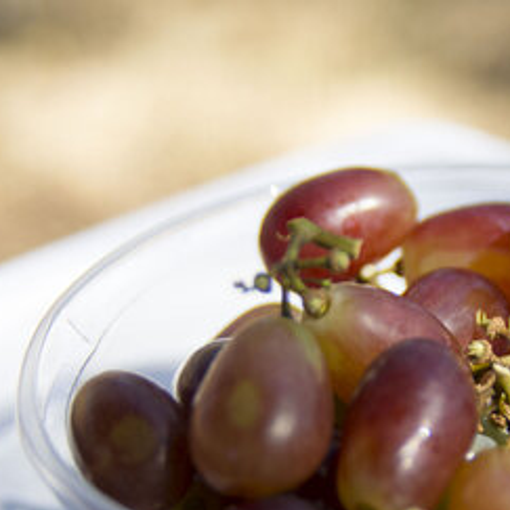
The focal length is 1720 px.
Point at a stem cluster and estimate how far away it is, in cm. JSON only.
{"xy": [508, 391], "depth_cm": 23.4}
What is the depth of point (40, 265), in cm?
34.7
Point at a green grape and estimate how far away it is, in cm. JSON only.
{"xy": [263, 412], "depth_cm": 21.0}
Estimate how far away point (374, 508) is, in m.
0.208
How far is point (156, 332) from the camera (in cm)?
27.2
